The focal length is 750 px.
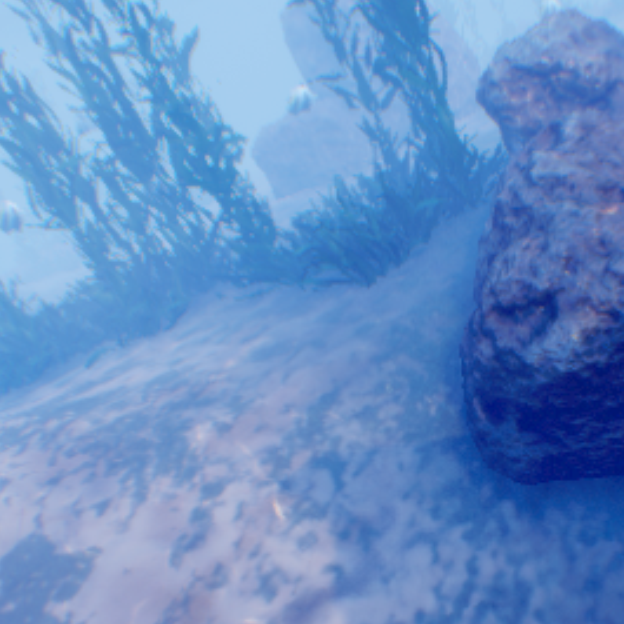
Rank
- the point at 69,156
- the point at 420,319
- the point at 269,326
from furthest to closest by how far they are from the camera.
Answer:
the point at 69,156 > the point at 269,326 > the point at 420,319

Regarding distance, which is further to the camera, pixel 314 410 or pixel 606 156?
pixel 314 410

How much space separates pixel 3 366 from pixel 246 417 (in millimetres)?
8066

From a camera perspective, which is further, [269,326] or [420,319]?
[269,326]

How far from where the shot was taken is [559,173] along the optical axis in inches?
256

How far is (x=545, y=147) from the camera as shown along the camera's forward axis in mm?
7949

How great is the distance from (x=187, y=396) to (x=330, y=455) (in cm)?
235

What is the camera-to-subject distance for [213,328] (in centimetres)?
1173

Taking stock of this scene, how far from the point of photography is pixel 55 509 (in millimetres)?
7939

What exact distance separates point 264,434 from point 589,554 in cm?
358

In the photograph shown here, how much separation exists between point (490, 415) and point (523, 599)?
5.52ft

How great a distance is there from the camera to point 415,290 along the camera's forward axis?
9277 mm

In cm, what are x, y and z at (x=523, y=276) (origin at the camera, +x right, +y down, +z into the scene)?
(169, -27, 597)

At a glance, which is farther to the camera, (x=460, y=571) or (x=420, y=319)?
(x=420, y=319)

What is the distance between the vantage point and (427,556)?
603 cm

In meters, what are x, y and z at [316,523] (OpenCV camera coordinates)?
(0.04, 1.90, 6.63)

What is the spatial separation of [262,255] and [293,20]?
45.1 feet

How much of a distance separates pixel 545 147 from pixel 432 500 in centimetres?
387

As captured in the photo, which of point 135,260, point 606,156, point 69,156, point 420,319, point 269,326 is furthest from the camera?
point 135,260

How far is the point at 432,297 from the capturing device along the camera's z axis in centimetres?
897

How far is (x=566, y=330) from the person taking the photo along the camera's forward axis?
18.1 ft

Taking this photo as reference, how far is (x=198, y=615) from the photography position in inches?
245

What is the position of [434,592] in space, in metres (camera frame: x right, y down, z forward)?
(0.97, 2.26, 5.76)
